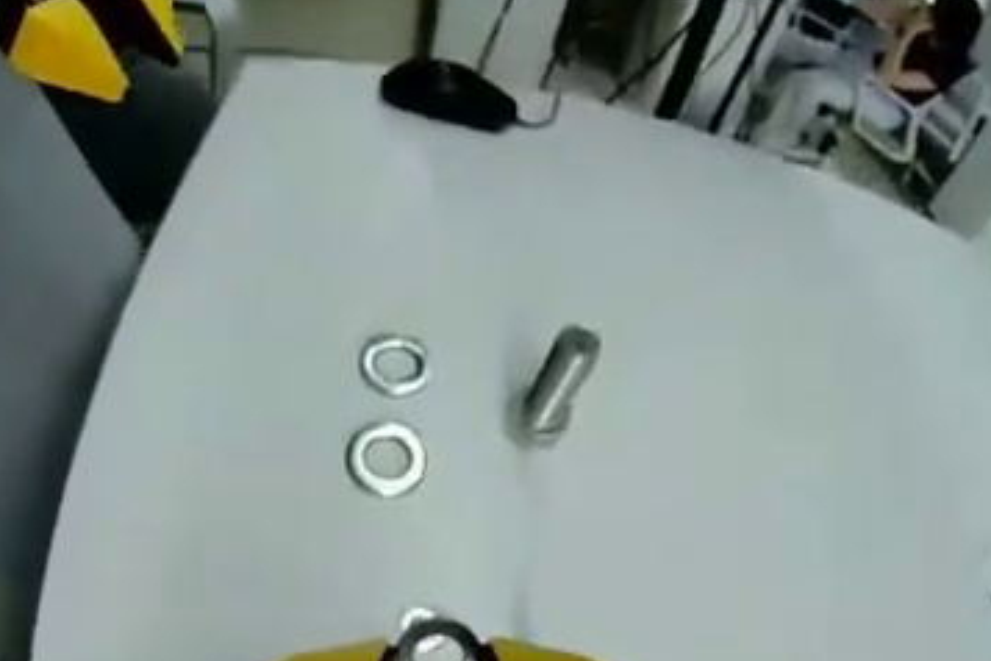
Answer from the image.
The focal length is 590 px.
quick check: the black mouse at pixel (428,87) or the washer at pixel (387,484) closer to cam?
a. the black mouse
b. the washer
b
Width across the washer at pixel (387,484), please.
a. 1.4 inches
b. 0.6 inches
a
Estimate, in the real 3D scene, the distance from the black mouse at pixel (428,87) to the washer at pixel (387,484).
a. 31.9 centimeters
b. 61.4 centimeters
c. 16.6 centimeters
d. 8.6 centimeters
a
